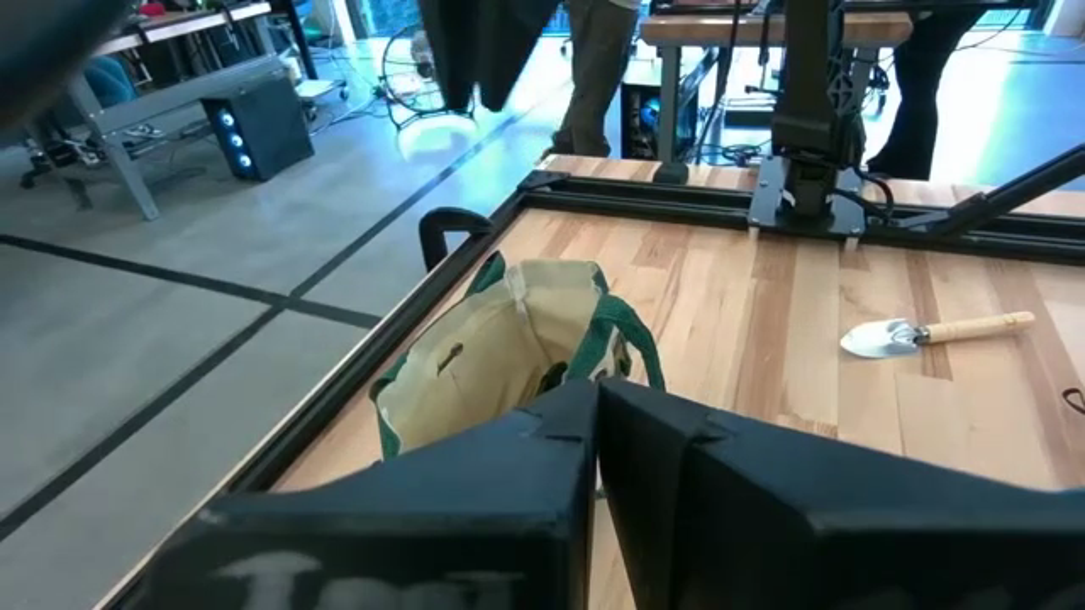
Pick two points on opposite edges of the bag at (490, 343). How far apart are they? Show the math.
Real size ~ 14.6 cm
Opposite edges: (388, 369), (631, 308)
Size in pixels = sqrt((631 - 388)**2 + (369 - 308)**2) = 251 px
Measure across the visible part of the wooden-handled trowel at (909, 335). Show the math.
Real size ~ 16.9 cm
Opposite edges: (841, 344), (1033, 319)
Size in pixels = sqrt((1033 - 841)**2 + (344 - 319)**2) = 194 px
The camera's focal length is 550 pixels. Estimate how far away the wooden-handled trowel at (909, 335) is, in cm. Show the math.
Depth = focal length * real size / size in pixels = 550 * 16.9 / 194 = 47.9 cm
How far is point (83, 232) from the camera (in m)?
2.804
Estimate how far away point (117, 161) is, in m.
2.672
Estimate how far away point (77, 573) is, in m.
1.301
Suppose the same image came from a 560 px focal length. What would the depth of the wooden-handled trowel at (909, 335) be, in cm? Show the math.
Depth = focal length * real size / size in pixels = 560 * 16.9 / 194 = 48.8 cm
